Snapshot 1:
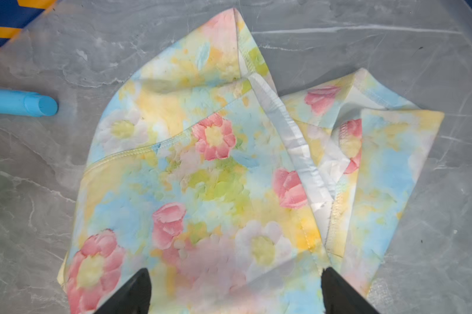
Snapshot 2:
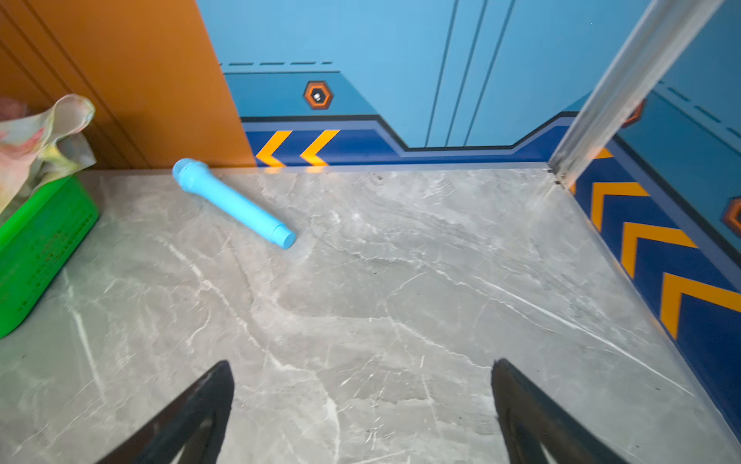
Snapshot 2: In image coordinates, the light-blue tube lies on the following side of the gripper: left.
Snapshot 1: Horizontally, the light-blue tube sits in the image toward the left.
